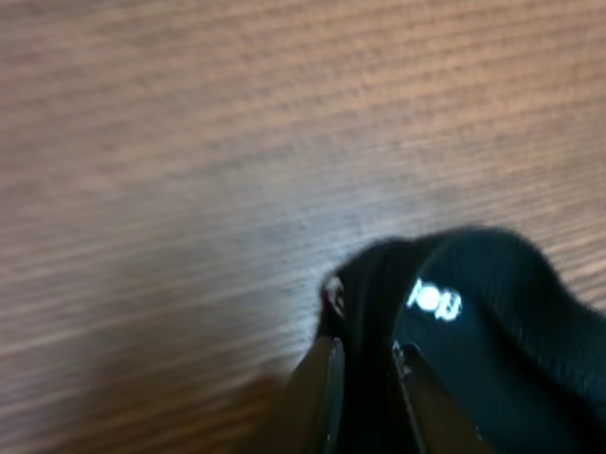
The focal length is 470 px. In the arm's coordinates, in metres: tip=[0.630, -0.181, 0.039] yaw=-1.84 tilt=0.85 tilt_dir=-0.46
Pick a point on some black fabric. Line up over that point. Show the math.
Black fabric: pixel (569, 380)
Going straight down, the gripper lands at: (336, 365)
Gap right in the image ~ 0.068 m
Gap up in the image ~ -0.004 m
Image right, in the arm's axes = (cos(yaw), sin(yaw)) = (cos(-1.84), sin(-1.84)) = (-0.266, -0.964)
Image up, in the arm's axes = (-sin(yaw), cos(yaw)) = (0.964, -0.266)
Move = gap right * image right + gap up * image up = 0.068 * (-0.266, -0.964) + (-0.004) * (0.964, -0.266) = (-0.022, -0.064) m
Target = tip + move = (0.630, -0.181) + (-0.022, -0.064) = (0.608, -0.245) m
Length of the move = sqrt((-0.022)**2 + (-0.064)**2) = 0.068 m
Already lined up (within 0.02 m)? 0.068 >= 0.02, so no
